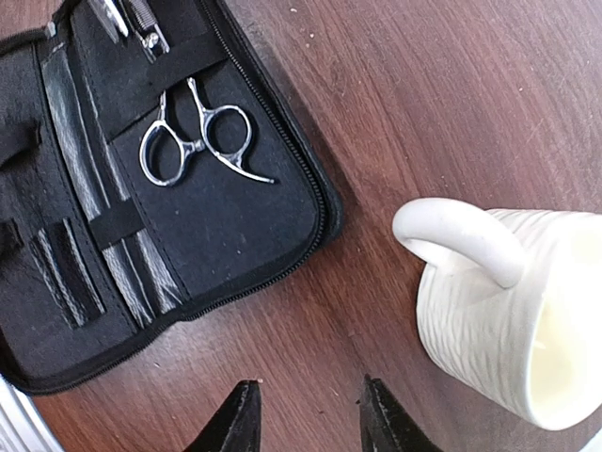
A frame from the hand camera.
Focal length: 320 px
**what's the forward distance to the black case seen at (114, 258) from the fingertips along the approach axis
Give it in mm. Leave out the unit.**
59

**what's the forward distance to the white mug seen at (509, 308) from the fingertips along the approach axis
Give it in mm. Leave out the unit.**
11

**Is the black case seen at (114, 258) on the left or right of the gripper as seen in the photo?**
left

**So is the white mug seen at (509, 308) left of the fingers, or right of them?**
right

